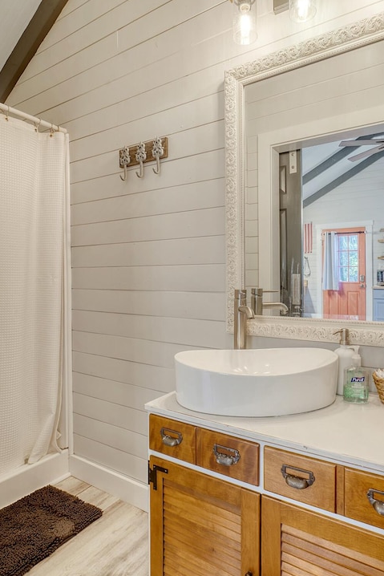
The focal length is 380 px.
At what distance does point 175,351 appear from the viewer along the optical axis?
1.84 m

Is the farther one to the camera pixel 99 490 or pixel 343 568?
pixel 99 490

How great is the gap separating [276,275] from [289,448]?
2.37 ft

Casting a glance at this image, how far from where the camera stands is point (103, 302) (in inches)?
85.6

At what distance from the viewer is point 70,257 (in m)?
2.37

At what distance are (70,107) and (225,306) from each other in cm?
157

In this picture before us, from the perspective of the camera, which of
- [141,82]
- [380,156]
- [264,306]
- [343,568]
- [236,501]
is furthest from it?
[141,82]

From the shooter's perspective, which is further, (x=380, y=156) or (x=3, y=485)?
(x=3, y=485)

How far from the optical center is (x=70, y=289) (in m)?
2.37

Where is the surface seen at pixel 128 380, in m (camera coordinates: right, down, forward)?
(-0.33, 0.49, 2.04)

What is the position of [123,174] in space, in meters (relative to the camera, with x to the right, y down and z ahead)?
(-0.35, -0.59, 2.04)

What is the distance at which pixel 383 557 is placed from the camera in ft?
2.62

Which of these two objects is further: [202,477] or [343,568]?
[202,477]

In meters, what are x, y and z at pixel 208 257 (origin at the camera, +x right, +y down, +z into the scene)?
(0.07, -0.13, 1.69)

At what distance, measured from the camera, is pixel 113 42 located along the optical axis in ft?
6.75

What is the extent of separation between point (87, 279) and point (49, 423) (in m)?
0.86

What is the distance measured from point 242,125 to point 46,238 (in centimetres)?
131

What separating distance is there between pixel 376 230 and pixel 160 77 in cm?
126

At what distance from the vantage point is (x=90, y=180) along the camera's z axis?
2245 millimetres

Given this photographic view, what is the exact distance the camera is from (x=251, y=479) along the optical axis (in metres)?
0.99

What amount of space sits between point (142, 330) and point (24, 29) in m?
1.98

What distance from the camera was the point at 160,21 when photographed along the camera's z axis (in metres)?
1.85

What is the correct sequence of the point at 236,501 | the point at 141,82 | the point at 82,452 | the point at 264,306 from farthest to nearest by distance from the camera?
the point at 82,452 → the point at 141,82 → the point at 264,306 → the point at 236,501
